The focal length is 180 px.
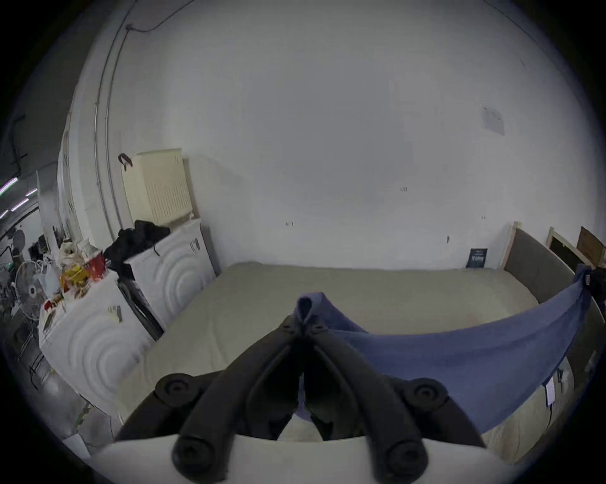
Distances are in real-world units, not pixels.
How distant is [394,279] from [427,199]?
1.572 ft

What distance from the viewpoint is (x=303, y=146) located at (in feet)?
2.795

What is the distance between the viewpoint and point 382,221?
922 millimetres

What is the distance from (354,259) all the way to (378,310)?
400 millimetres

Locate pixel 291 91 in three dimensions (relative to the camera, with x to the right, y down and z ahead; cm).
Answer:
(-6.6, -80.6, 72.8)

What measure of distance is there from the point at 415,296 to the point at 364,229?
0.455m

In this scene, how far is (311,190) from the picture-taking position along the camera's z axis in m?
0.946

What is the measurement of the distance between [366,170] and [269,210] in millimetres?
595

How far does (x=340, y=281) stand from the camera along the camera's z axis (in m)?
0.934

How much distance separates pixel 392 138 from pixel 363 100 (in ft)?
0.809

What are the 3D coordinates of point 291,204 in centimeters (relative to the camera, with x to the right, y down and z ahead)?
(-7.1, -22.0, 100.3)

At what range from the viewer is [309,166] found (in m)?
0.893

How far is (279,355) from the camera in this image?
0.071 meters

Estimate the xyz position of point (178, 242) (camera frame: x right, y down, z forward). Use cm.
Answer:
(-72.3, 0.0, 87.4)

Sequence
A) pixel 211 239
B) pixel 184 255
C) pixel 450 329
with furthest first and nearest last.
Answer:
pixel 211 239 > pixel 184 255 > pixel 450 329

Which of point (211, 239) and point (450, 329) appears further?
point (211, 239)

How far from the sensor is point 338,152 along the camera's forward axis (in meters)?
0.832

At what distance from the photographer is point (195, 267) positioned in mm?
1009

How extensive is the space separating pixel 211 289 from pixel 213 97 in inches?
47.32

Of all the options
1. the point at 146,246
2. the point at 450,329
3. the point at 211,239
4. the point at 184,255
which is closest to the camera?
the point at 450,329

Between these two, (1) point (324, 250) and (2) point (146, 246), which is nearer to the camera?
(2) point (146, 246)

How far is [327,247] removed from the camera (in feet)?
3.485

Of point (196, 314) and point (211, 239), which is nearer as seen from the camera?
point (196, 314)
